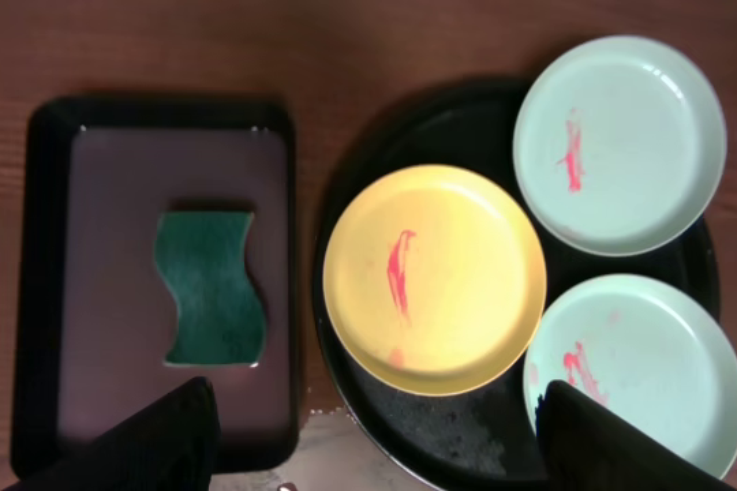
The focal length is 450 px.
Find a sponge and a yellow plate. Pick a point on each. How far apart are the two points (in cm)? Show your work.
Sponge: at (201, 236), depth ≈ 32.8 cm
Yellow plate: at (434, 263), depth ≈ 37.7 cm
Offset across the image ≈ 18.0 cm
Depth offset = 37.7 − 32.8 = 4.9 cm
Distance = √(offset across the image² + depth offset²) = √(18.0² + 4.9²) = 18.7 cm
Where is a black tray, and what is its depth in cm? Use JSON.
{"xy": [459, 438], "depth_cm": 36.8}
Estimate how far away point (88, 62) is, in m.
0.359
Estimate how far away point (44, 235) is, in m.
0.318
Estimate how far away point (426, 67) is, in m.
0.402
